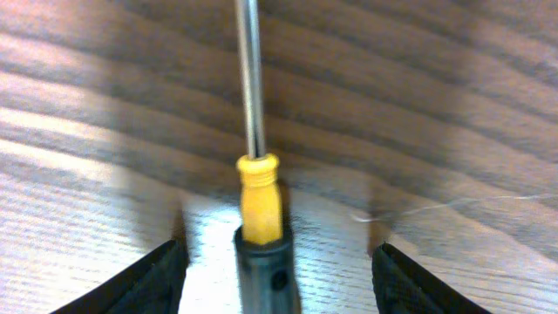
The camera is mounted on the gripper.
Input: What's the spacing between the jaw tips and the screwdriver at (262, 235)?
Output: approx. 20 mm
